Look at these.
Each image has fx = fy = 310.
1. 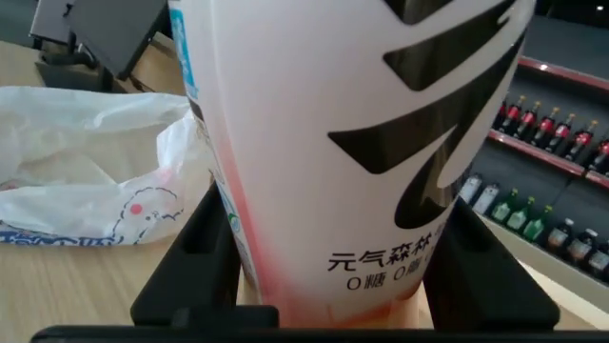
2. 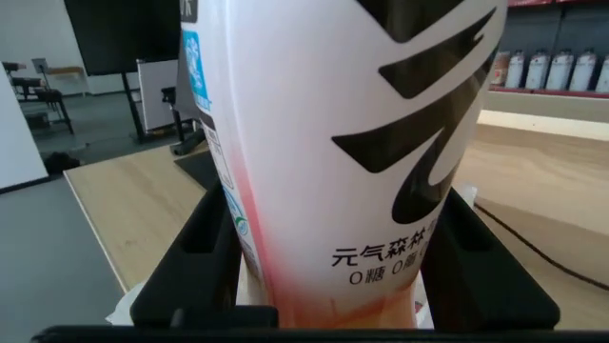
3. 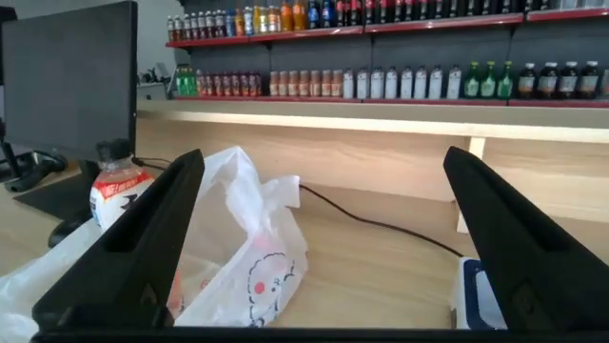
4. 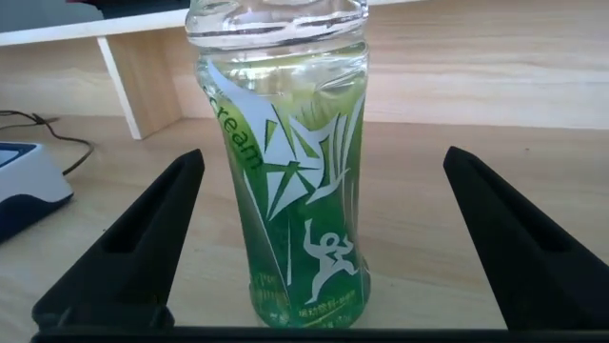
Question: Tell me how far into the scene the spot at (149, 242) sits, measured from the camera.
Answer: 7.9 cm

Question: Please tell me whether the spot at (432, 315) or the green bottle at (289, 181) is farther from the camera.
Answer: The spot at (432, 315)

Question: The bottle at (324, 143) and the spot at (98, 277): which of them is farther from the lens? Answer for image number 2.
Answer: The spot at (98, 277)

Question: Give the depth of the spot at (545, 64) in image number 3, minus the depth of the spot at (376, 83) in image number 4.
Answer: 107.0 cm

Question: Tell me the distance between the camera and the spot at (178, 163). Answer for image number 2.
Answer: 78.1 cm

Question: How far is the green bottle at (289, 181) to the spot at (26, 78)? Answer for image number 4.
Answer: 79.9 cm

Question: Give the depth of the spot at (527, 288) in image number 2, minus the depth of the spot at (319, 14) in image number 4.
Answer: -3.0 cm

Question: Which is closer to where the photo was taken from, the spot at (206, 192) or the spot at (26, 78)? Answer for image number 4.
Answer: The spot at (206, 192)

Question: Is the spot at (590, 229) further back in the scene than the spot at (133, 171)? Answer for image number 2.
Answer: Nope

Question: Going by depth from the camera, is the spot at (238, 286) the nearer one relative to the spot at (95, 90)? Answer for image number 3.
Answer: Yep

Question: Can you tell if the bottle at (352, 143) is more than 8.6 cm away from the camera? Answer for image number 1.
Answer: Nope

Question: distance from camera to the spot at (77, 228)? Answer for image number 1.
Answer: 32.1 cm

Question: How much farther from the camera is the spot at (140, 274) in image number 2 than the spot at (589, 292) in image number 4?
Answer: 34.8 cm

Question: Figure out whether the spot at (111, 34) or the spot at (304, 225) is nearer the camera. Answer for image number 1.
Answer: The spot at (304, 225)

